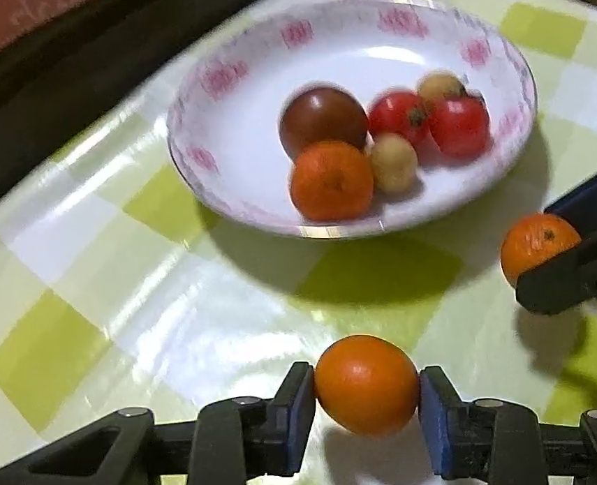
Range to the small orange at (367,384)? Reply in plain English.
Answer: From the lens, the small orange at (367,384) is about 13.8 centimeters away.
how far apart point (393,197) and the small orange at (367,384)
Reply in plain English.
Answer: Point (393,197) and the small orange at (367,384) sit about 11.1 centimeters from each other.
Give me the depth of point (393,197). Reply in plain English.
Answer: Point (393,197) lies at roughly 22.9 centimeters from the camera.
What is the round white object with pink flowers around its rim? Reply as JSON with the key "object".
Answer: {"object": "plate"}
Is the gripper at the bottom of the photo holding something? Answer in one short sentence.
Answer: Yes, it is holding something between its jaws.
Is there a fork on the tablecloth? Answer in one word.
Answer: No
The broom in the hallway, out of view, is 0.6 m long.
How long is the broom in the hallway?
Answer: It is 0.6 m long.
